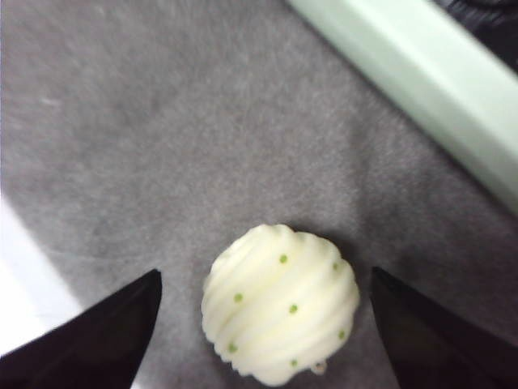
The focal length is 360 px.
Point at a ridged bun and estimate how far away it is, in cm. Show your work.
Pixel: (279, 304)
Opposite edges: (207, 275), (350, 333)
Apparent size = √((350 − 207)² + (333 − 275)²) = 154 px
Physical size ≈ 5.2 cm
Depth = focal length × physical size ÷ apparent size = 360 × 5.2 ÷ 154 = 12.2 cm
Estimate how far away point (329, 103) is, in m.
0.165
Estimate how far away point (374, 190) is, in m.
0.157
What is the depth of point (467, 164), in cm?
12.9
